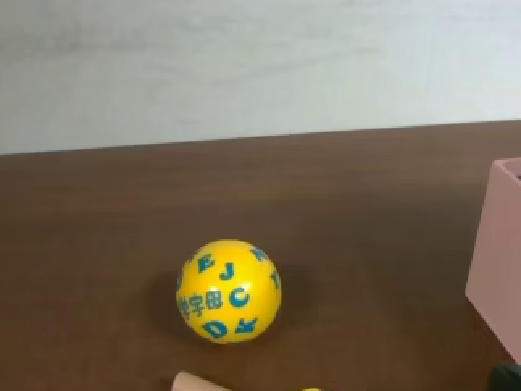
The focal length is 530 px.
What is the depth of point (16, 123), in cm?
59.9
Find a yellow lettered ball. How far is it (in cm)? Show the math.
Pixel: (228, 285)
Edge pixels: (228, 239), (228, 343)
Size in the image = 343 - 239 = 104 px
True size ≈ 6.4 cm
Distance = focal length · true size / size in the image = 530 · 6.4 / 104 = 32.6 cm
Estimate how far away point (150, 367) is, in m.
0.323
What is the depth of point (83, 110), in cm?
59.5
